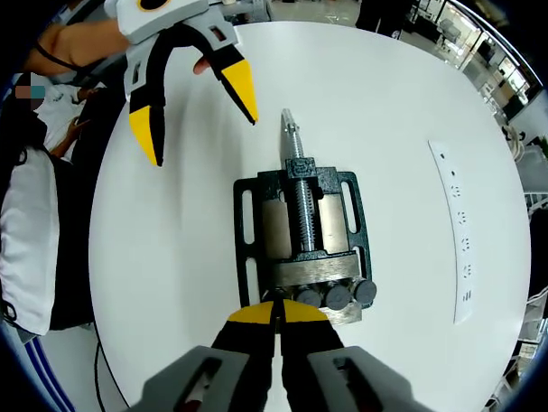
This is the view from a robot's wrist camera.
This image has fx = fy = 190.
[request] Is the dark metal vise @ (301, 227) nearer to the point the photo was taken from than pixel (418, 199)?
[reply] yes
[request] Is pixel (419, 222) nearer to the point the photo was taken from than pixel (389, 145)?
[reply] yes
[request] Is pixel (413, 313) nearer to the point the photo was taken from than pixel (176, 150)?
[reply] yes
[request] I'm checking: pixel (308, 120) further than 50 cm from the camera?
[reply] no
